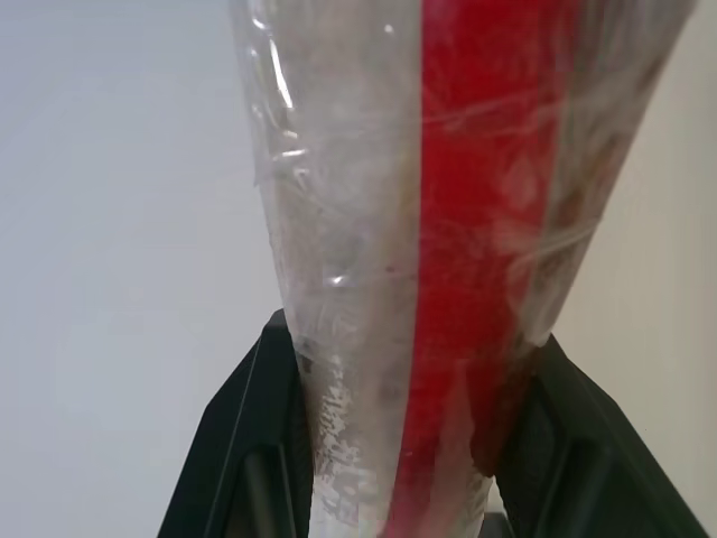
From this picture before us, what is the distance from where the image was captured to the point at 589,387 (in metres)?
0.066

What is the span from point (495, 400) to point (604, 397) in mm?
16

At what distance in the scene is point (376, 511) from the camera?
77 millimetres

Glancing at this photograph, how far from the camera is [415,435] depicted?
6.8 cm

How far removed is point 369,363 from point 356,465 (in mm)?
21

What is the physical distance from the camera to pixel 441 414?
6.6 centimetres

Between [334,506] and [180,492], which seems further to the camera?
[334,506]

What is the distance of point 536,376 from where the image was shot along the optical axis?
67 mm

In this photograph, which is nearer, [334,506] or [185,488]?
[185,488]

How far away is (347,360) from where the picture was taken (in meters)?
0.065

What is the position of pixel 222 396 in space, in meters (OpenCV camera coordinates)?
(-0.020, 0.019, 0.065)

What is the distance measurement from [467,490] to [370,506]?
17 mm

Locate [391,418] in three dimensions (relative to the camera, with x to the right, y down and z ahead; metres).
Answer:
(0.005, 0.022, 0.067)

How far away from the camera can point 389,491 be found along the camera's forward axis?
0.074 meters

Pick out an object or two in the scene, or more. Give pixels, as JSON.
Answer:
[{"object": "red label strip", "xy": [469, 223]}]

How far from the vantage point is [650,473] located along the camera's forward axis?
6.2 centimetres
